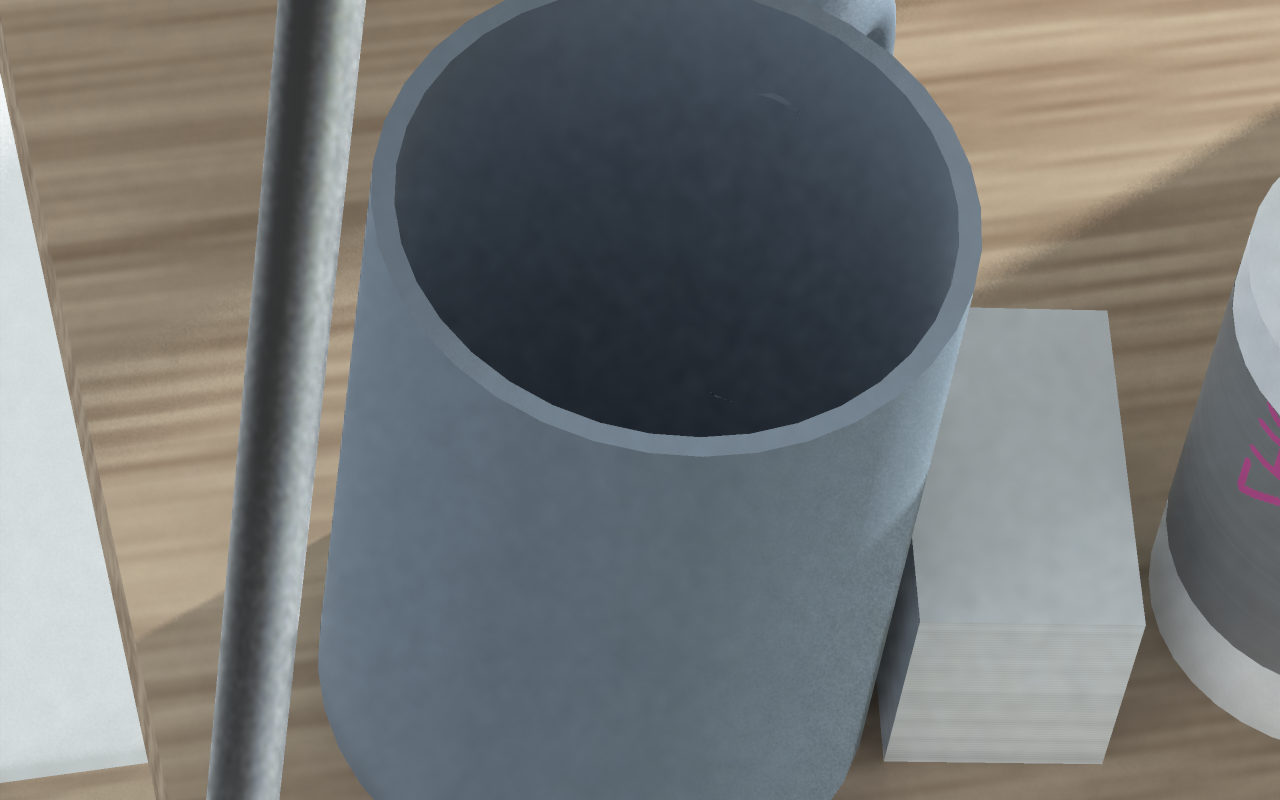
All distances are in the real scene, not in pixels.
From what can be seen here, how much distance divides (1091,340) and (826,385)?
4.2 centimetres

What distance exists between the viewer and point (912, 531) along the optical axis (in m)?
0.81

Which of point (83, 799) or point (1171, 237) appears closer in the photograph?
point (1171, 237)

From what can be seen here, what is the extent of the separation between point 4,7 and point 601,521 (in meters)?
0.20

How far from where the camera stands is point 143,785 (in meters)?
1.14

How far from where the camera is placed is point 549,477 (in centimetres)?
75.4

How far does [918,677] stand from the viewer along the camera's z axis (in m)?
0.83

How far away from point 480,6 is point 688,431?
3.67 inches

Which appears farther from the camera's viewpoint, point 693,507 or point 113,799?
point 113,799

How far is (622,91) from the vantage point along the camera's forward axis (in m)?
0.81

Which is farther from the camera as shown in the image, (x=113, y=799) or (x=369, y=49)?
(x=113, y=799)

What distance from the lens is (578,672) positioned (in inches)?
30.94

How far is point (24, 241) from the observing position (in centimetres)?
122.9

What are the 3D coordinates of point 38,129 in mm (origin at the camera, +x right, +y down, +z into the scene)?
(-91, -41, 902)

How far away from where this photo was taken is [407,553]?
31.04 inches

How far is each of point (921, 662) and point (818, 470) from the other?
8.2 cm

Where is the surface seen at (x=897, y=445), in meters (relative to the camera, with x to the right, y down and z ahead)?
(0.033, 0.006, 0.767)
